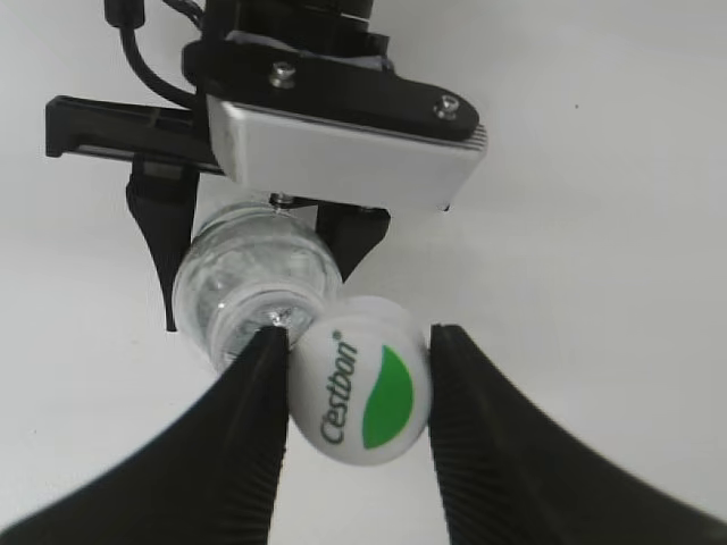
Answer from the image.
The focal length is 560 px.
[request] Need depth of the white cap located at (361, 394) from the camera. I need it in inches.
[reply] Around 4.2 in
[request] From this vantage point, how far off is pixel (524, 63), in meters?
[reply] Around 0.311 m
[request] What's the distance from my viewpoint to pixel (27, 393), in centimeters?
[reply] Around 28.9 cm
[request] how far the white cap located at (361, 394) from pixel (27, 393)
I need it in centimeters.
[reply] Around 25.5 cm
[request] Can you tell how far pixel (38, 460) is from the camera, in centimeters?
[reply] Around 29.3 cm
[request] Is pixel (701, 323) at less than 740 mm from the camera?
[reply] Yes
